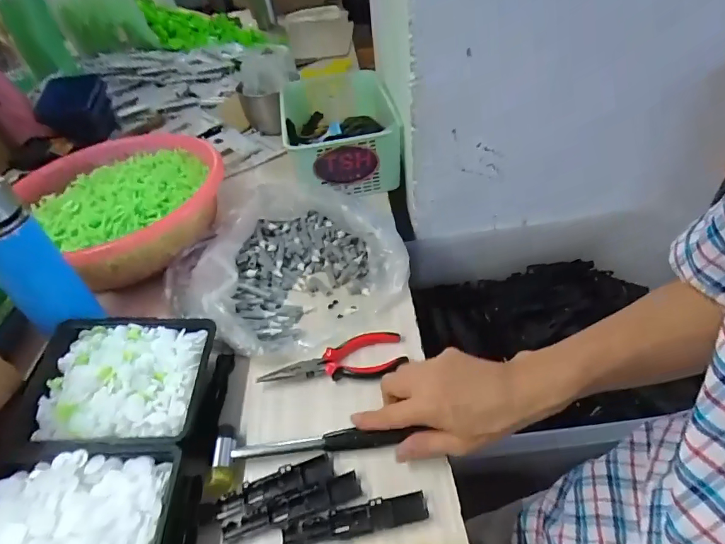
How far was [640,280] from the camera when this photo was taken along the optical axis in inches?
29.73

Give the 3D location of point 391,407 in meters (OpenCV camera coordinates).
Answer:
(0.027, 0.122, 0.395)

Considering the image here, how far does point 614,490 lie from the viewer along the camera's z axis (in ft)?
1.36

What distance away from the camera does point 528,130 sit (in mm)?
658

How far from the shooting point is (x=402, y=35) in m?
0.69

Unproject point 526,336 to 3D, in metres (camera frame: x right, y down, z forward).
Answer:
(0.263, 0.104, 0.702)

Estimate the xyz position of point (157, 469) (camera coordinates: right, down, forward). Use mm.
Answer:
(-175, 169, 374)

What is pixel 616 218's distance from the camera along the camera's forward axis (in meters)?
0.74

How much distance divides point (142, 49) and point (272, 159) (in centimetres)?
102.4

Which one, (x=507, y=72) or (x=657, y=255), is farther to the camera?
(x=657, y=255)

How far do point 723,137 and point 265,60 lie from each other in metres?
0.84

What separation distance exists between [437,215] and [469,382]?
383 millimetres

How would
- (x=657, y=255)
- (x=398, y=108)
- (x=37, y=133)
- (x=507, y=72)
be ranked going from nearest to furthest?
(x=507, y=72) → (x=398, y=108) → (x=657, y=255) → (x=37, y=133)

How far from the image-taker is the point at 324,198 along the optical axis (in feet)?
2.07

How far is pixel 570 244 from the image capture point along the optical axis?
0.76 m

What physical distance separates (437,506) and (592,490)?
172 millimetres

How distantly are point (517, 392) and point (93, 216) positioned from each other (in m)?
0.56

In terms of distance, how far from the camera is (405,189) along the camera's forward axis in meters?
0.73

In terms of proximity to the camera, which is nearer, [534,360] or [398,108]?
[534,360]

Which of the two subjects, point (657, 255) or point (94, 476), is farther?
point (657, 255)

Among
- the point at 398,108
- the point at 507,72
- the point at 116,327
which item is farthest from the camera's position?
the point at 398,108

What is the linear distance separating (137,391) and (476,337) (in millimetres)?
497

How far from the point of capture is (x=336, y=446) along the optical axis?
16.17 inches
